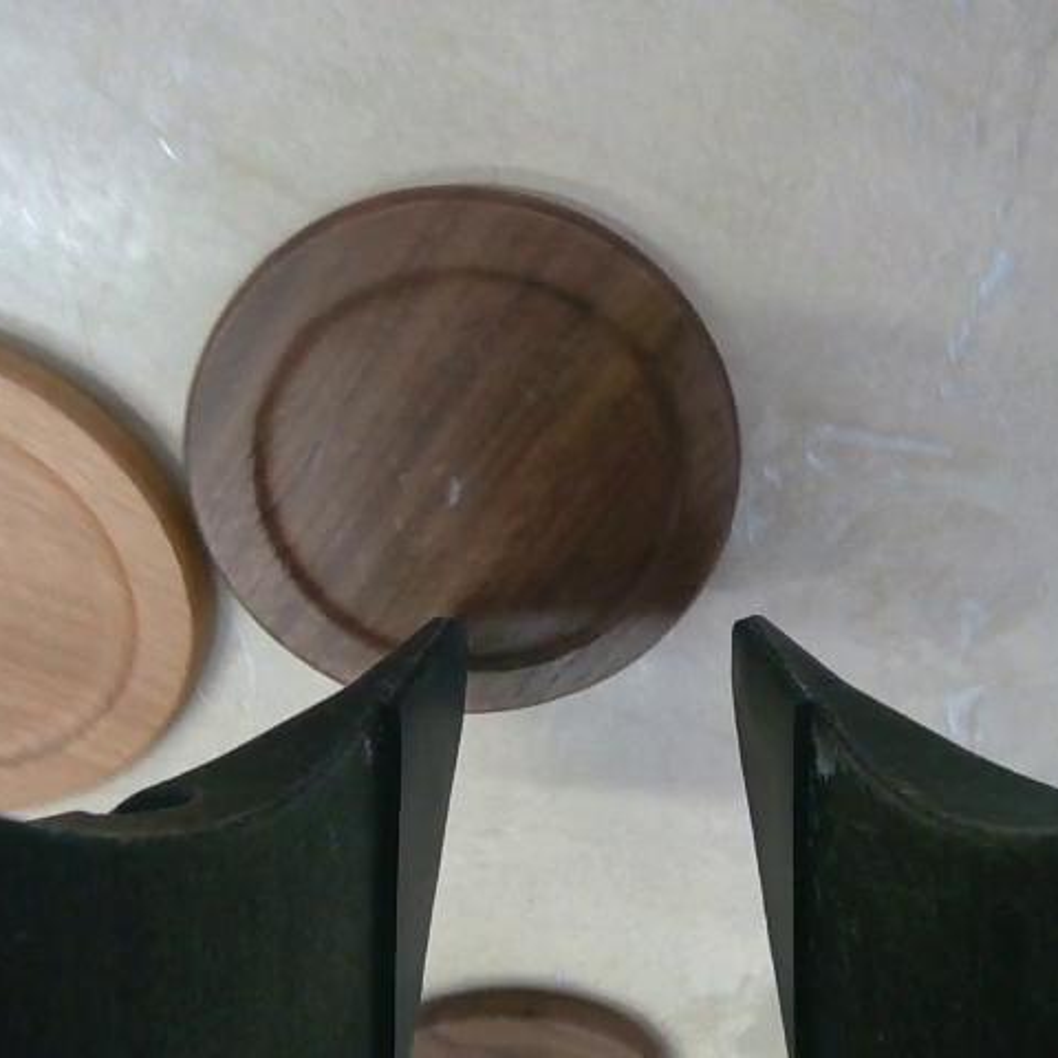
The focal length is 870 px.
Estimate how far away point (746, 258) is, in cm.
13.8
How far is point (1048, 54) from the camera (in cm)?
13.0
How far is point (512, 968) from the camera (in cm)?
19.5
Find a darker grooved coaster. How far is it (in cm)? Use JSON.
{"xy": [461, 408], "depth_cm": 13.7}
